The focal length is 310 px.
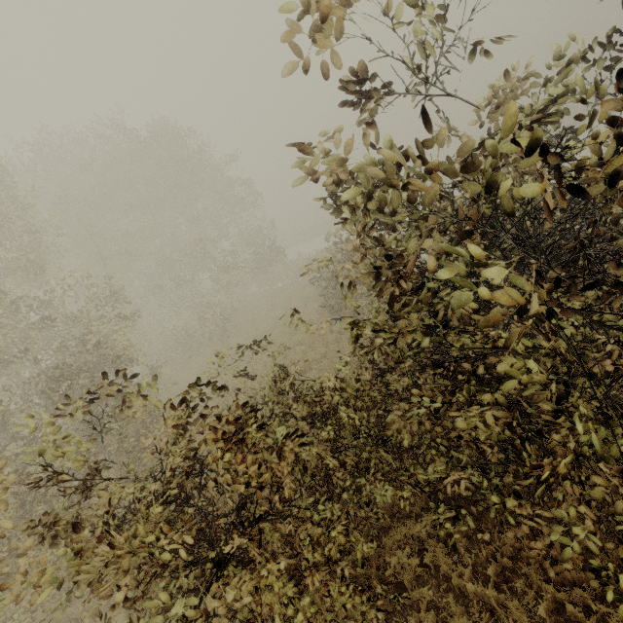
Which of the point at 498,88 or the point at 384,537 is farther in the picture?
the point at 384,537

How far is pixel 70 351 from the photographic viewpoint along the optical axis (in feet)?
32.8

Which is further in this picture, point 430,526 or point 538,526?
point 430,526

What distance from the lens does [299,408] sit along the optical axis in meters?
4.75

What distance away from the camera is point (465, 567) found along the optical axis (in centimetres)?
540

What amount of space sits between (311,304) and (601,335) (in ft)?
55.2

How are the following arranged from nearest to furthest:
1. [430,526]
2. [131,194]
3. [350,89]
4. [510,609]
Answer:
[350,89] < [510,609] < [430,526] < [131,194]

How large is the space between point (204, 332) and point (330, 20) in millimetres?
19900

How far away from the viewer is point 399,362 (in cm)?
375

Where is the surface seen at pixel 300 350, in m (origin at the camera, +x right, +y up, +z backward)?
(-0.52, -1.84, -14.57)

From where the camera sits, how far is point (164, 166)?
19406 millimetres

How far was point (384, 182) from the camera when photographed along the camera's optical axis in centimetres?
227

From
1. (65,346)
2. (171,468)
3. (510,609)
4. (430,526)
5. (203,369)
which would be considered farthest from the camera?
(203,369)

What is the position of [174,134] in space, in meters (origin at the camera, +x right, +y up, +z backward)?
(-8.81, 11.38, -20.06)

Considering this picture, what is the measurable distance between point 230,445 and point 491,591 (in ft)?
15.8

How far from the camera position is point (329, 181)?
248 centimetres

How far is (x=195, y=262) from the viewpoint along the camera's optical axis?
21.6m

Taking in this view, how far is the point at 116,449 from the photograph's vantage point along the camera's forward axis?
9328 millimetres

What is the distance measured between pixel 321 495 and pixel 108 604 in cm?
761

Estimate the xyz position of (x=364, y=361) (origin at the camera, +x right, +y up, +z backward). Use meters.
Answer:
(0.95, -0.90, -5.58)

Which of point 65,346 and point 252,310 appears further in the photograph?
point 252,310

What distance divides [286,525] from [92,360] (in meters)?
9.13

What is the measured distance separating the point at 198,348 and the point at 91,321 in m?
11.1
